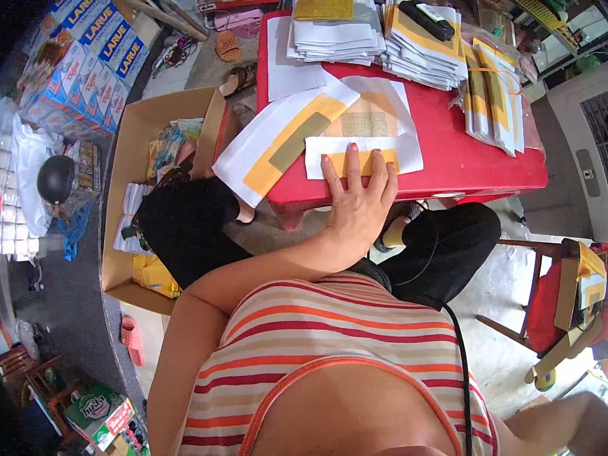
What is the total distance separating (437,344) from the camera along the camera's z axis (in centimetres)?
17.1

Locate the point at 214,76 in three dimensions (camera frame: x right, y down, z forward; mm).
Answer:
(-419, -675, 833)

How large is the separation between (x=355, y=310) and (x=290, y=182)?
20.3 centimetres

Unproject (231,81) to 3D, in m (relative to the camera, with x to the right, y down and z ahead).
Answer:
(-0.317, -0.600, 0.798)

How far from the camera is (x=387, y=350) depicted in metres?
0.167

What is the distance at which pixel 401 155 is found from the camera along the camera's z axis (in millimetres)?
320

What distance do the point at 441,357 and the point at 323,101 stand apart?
0.361 m

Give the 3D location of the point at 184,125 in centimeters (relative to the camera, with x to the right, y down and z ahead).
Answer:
(-49.8, -41.5, 80.5)

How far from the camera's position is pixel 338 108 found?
318 mm

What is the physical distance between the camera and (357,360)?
6.14 inches

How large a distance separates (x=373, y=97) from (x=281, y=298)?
1.064 feet

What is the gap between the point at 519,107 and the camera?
299mm

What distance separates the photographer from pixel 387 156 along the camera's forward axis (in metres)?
0.323

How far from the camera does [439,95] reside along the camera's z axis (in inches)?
12.55

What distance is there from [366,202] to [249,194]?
16.0 centimetres

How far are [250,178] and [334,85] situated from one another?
0.646 feet

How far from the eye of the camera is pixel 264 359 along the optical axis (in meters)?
0.155
